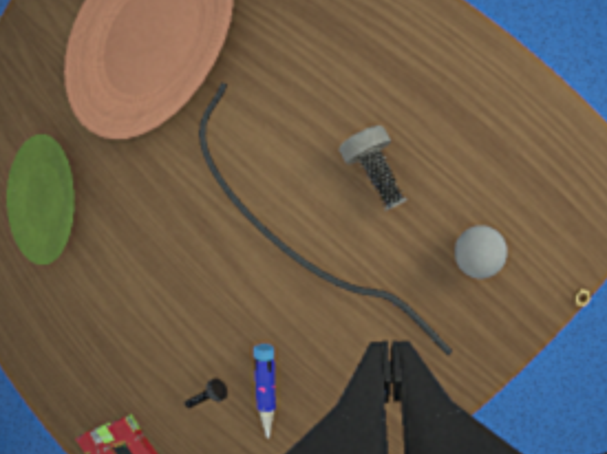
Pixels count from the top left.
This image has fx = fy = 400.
**Question:** Depth estimate for the marker at column 265, row 384, please.
**Answer:** around 33.9 centimetres

**Question:** Guess how far the plate at column 148, row 36 is from the lens.
**Answer:** around 36.1 centimetres

**Question:** Which is the more distant of the bolt at column 374, row 161 and pixel column 586, row 411?
**Answer:** pixel column 586, row 411

